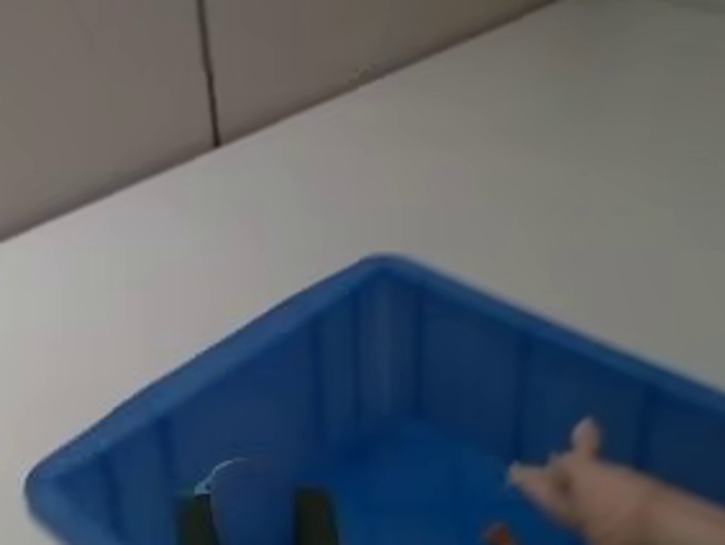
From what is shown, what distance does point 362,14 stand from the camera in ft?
2.353

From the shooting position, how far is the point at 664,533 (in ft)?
1.011

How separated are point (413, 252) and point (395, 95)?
0.209m

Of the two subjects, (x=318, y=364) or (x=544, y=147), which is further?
(x=544, y=147)

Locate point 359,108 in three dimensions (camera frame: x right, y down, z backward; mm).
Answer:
(-3, -114, -701)

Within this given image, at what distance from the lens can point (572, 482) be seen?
324 millimetres

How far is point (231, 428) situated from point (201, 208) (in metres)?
0.257

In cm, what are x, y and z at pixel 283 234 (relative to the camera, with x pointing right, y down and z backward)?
(-4.5, -2.2, -56.2)

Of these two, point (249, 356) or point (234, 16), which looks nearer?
point (249, 356)

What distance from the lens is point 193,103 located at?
633 millimetres

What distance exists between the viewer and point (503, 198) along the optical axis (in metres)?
0.593

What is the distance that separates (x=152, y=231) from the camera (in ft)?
1.860

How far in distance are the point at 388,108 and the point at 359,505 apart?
0.372m

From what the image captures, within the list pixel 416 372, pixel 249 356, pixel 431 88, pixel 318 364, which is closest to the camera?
pixel 249 356

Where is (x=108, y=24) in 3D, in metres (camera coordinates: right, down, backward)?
(-0.146, -0.144, -0.563)

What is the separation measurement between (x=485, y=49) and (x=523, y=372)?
0.460 m

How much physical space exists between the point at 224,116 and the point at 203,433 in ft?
1.157

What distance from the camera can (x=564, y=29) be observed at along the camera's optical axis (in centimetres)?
81.7

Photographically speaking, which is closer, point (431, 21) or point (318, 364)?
point (318, 364)

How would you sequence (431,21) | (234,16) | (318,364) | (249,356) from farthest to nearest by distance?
1. (431,21)
2. (234,16)
3. (318,364)
4. (249,356)

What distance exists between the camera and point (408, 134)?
66.7 centimetres

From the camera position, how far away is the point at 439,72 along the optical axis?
75.0 centimetres

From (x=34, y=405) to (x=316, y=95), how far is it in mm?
352
